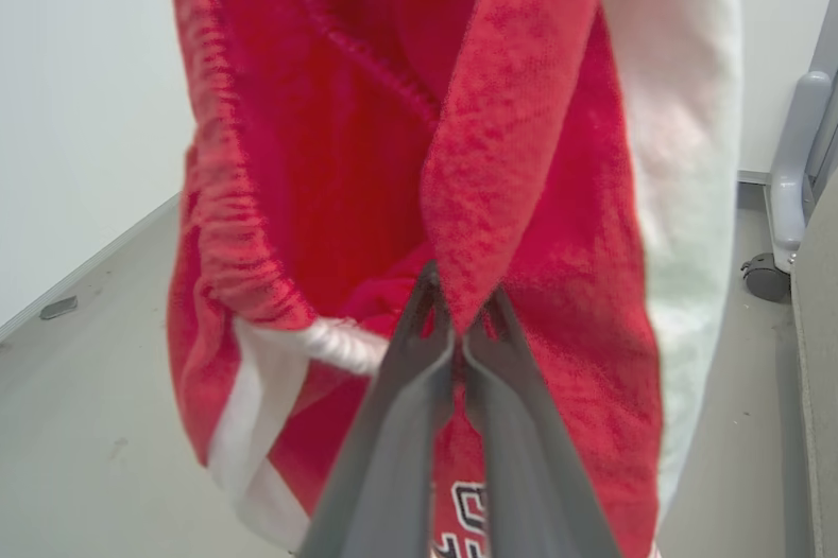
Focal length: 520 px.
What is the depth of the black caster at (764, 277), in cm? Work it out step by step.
True size ~ 6.5 cm
Edge pixels: (751, 260), (783, 301)
Size in pixels = sqrt((783 - 751)**2 + (301 - 260)**2) = 52 px
Depth = focal length * true size / size in pixels = 520 * 6.5 / 52 = 65.0 cm
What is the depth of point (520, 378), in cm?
7.6
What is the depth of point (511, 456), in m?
0.07
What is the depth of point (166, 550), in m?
0.52
